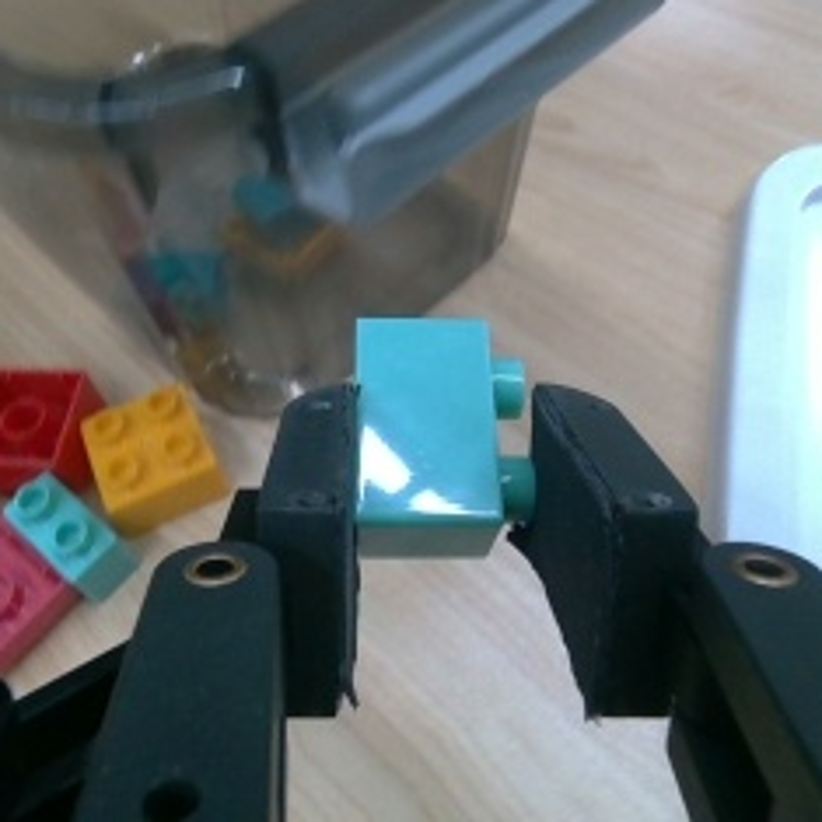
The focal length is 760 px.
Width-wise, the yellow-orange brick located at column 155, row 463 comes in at 0.03 meters.
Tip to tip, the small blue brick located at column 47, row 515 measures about 0.04 meters.
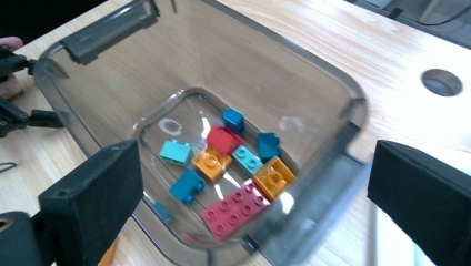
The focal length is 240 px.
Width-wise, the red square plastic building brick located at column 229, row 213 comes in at 0.03 meters.
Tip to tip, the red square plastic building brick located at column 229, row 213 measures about 0.06 meters.
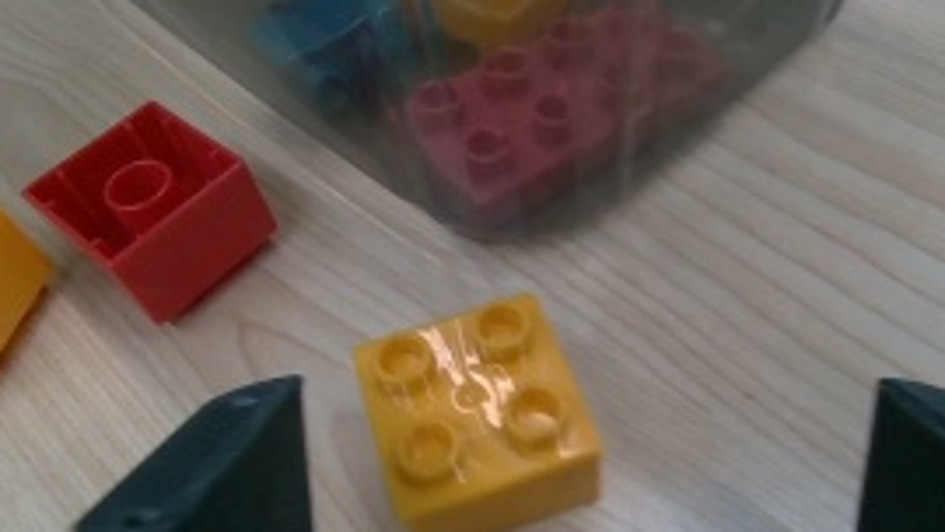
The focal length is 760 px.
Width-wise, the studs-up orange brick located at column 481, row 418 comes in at 0.03 meters.
